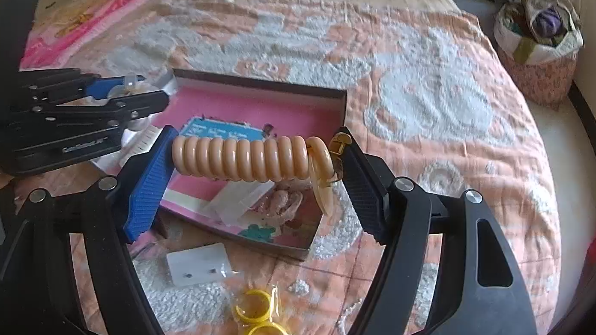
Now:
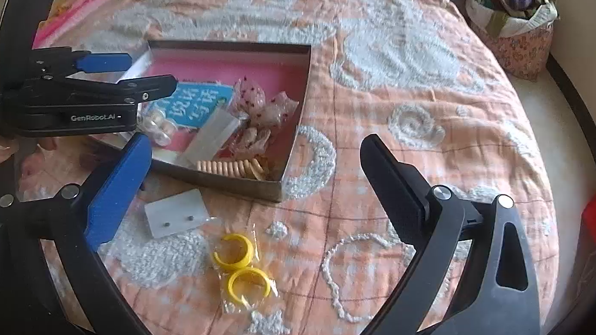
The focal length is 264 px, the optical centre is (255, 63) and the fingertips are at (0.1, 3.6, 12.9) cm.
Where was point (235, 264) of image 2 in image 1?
[255, 318]
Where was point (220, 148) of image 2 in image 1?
[249, 206]
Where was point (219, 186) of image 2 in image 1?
[243, 240]
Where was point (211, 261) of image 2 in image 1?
[231, 312]
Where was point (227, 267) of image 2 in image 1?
[247, 320]
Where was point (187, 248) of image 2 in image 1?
[208, 298]
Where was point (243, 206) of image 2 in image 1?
[267, 263]
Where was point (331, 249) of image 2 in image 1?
[349, 308]
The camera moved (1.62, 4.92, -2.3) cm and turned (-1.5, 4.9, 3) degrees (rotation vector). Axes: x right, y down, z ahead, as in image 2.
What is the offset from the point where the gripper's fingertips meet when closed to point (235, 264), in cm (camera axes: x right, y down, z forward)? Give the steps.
Same point in image 1: (255, 318)
Lens distortion: too large to triangulate
Estimated depth ≈ 17.6 cm
Right of the camera ≈ -1.8 cm
Down from the camera ≈ 17.1 cm
From the fingertips = (right, down, depth) - fingertips = (-1.8, 17.1, 17.6) - (0.1, 3.6, 12.9) = (-1.9, 13.5, 4.7) cm
Is that point where the fingertips would close? no
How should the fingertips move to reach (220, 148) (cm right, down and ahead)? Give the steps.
Same point in image 1: (249, 206)
Lens distortion: too large to triangulate
Estimated depth ≈ 26.3 cm
Right of the camera ≈ -3.7 cm
Down from the camera ≈ 8.9 cm
From the fingertips = (right, down, depth) - fingertips = (-3.7, 8.9, 26.3) - (0.1, 3.6, 12.9) = (-3.8, 5.3, 13.4) cm
Is that point where the fingertips would close? no
